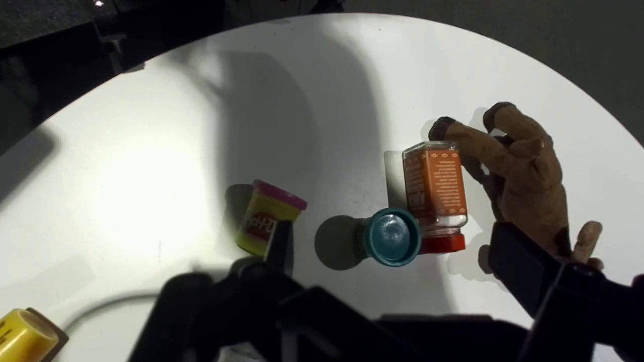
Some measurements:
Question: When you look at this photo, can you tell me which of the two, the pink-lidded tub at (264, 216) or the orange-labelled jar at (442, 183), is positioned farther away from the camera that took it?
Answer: My answer is the orange-labelled jar.

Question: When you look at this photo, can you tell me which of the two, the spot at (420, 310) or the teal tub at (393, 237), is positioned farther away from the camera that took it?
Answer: My answer is the spot at (420, 310).

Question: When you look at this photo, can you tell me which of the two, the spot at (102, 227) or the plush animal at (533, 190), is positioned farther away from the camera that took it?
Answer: My answer is the plush animal at (533, 190).

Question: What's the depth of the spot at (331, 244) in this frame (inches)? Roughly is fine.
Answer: The depth is 14 inches.

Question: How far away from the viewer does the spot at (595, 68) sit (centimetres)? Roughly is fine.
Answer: The spot at (595, 68) sits about 136 centimetres away.

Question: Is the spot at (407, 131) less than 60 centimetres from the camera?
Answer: yep

